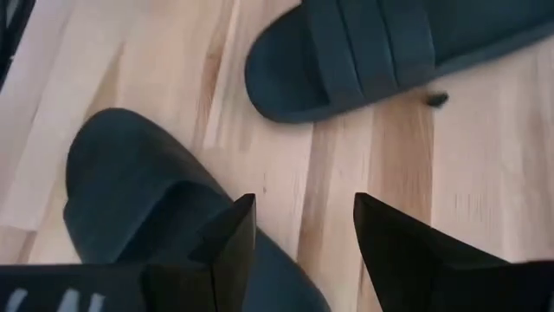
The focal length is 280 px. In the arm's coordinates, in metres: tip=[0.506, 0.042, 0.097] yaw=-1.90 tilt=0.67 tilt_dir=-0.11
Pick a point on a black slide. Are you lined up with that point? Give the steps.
Black slide: pixel (344, 52)
Spot straight below the gripper: (318, 221)
Error right in the picture ≈ 0.022 m
Error up in the picture ≈ 0.099 m
Picture right, in the arm's axes = (cos(yaw), sin(yaw)) = (cos(-1.90), sin(-1.90)) = (-0.323, -0.946)
Picture up, in the arm's axes = (-sin(yaw), cos(yaw)) = (0.946, -0.323)
Move = error right × picture right + error up × picture up = 0.022 × (-0.323, -0.946) + 0.099 × (0.946, -0.323) = (0.087, -0.053) m
Goal = tip + move = (0.506, 0.042) + (0.087, -0.053) = (0.593, -0.011) m
Length of the move = √(0.087² + (-0.053)²) = 0.102 m
Lined up (within 0.02 m)? 0.102 ≥ 0.02, so no
